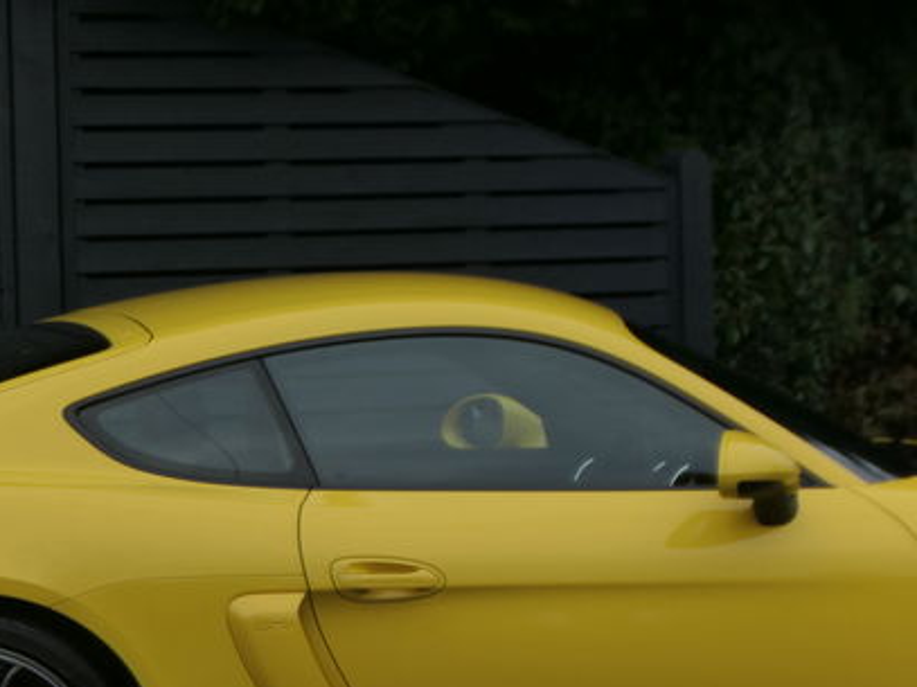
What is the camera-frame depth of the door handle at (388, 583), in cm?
1136.0
